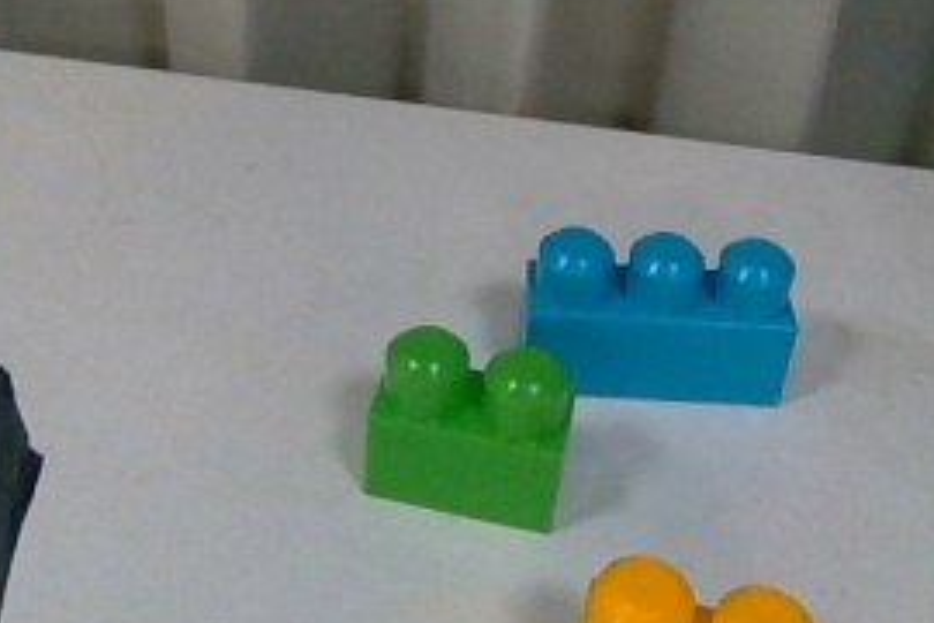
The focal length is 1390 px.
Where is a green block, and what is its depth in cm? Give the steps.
Position in the image: (465, 441)
Endpoints: (370, 405), (567, 446)
Apparent size = √((567 − 370)² + (446 − 405)²) = 201 px
Physical size ≈ 6.4 cm
Distance from the camera = focal length × physical size ÷ apparent size = 1390 × 6.4 ÷ 201 = 44.3 cm
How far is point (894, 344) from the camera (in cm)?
54.7
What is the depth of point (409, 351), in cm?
43.7
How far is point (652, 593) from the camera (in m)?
0.36
